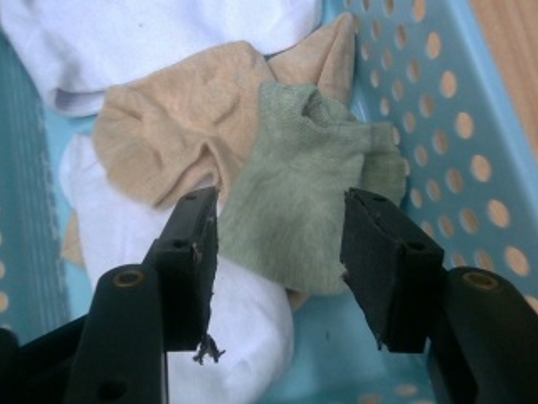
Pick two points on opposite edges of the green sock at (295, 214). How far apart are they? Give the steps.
True span ≈ 7.8 cm
Endpoints: (264, 277), (347, 111)
Apparent span = √((347 − 264)² + (277 − 111)²) = 186 px
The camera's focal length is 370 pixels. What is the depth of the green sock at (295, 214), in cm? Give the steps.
Distance from the camera = focal length × true span / apparent span = 370 × 7.8 / 186 = 15.5 cm
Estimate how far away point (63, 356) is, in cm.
6.4
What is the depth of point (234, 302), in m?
0.16
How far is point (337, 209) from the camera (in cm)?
15.0
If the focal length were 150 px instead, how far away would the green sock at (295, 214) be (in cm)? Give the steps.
Distance from the camera = focal length × true span / apparent span = 150 × 7.8 / 186 = 6.3 cm
